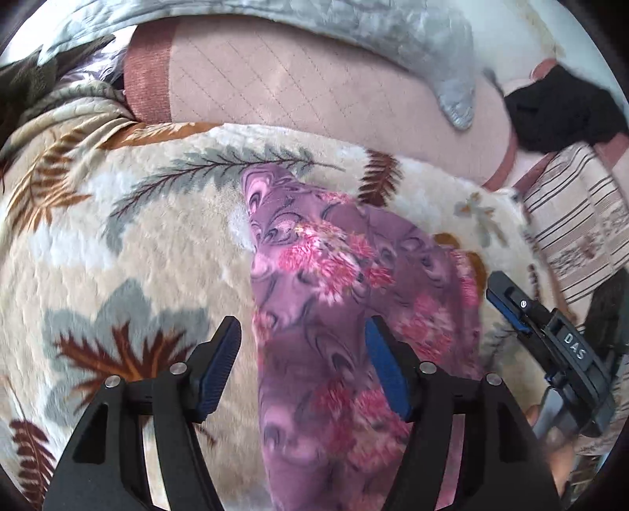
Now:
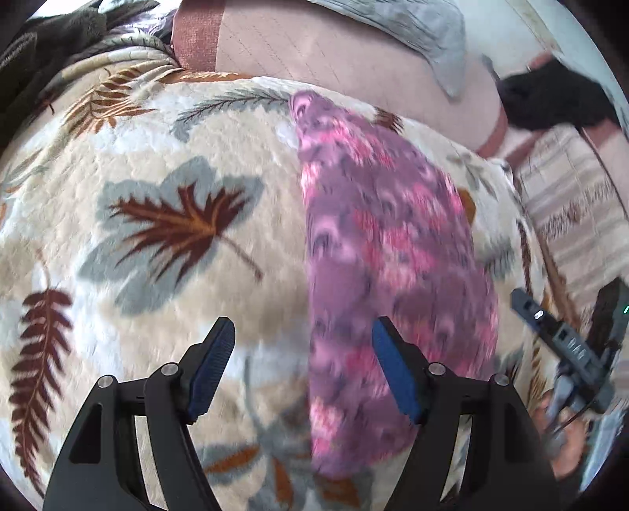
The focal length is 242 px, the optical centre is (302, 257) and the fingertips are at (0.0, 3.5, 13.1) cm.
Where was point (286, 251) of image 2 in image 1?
[241, 412]
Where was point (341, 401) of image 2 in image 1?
out of view
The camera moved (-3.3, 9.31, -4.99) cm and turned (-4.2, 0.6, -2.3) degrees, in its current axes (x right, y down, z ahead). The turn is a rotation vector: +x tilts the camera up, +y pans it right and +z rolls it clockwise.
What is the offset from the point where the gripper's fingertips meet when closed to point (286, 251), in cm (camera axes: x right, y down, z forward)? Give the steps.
In image 1: (241, 412)
Lens distortion: too large to triangulate
Depth ≈ 18.4 cm
Right of the camera = (x - centre x) × depth / focal length = (286 - 302) × 18.4 / 242 = -1.2 cm
Down from the camera = (y - centre y) × depth / focal length = (251 - 257) × 18.4 / 242 = -0.5 cm
From the fingertips = (right, down, depth) - fingertips = (-1.2, -0.5, 18.4) - (0.0, 3.5, 13.1) = (-1.2, -4.0, 5.3) cm
Between the fingers? no
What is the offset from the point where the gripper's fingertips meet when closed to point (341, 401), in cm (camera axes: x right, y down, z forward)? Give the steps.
In image 1: out of view, so can't triangulate
Depth ≈ 12.1 cm
Right of the camera ≈ 2.2 cm
Down from the camera ≈ 8.4 cm
From the fingertips = (right, down, depth) - fingertips = (2.2, 8.4, 12.1) - (0.0, 3.5, 13.1) = (2.2, 4.9, -1.0) cm
Between the fingers? no
